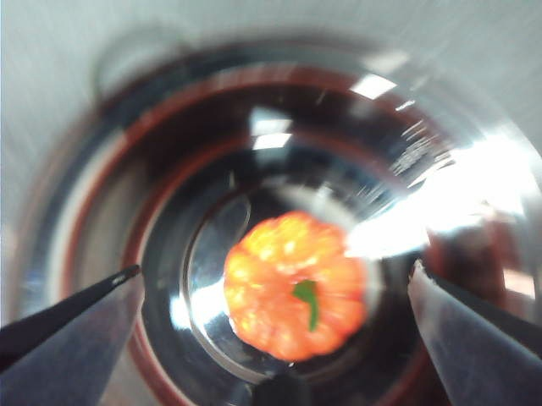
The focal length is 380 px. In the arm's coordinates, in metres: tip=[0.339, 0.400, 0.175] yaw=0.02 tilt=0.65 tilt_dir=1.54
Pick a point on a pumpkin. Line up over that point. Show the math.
Pumpkin: at (295, 285)
Going straight down, the gripper lands at: (271, 285)
Error right in the picture ≈ 0.012 m
Error up in the picture ≈ 0.000 m
Picture right, in the arm's axes = (cos(yaw), sin(yaw)) = (cos(0.02), sin(0.02)) = (1.000, 0.020)
Picture up, in the arm's axes = (-sin(yaw), cos(yaw)) = (-0.020, 1.000)
Move = error right × picture right + error up × picture up = 0.012 × (1.000, 0.020) + 0.000 × (-0.020, 1.000) = (0.012, 0.000) m
Goal = tip + move = (0.339, 0.400) + (0.012, 0.000) = (0.351, 0.400) m
Distance to move = √(0.012² + 0.000²) = 0.012 m
Lined up before moving (within 0.02 m)? 0.012 < 0.02, so yes
